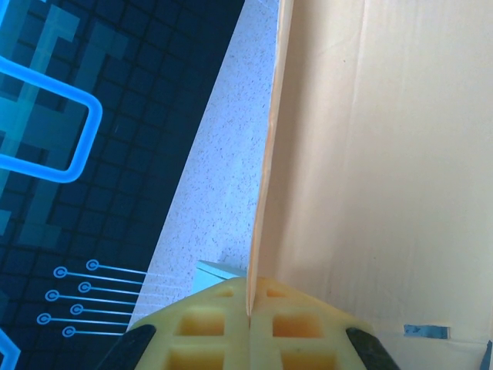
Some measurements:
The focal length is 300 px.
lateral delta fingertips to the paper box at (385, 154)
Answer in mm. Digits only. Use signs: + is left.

-61

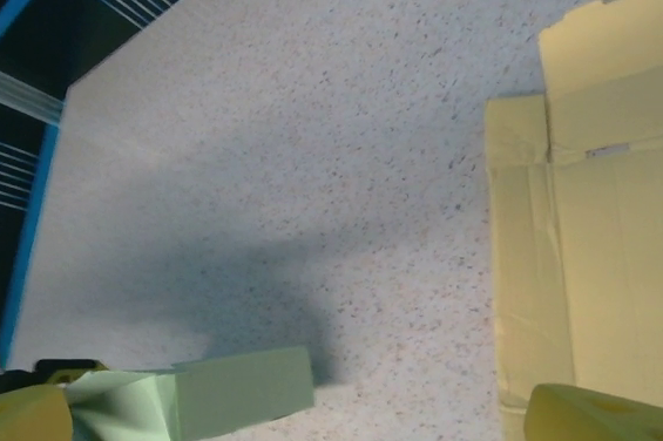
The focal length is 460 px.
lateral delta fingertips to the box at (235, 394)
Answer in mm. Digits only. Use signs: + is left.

32

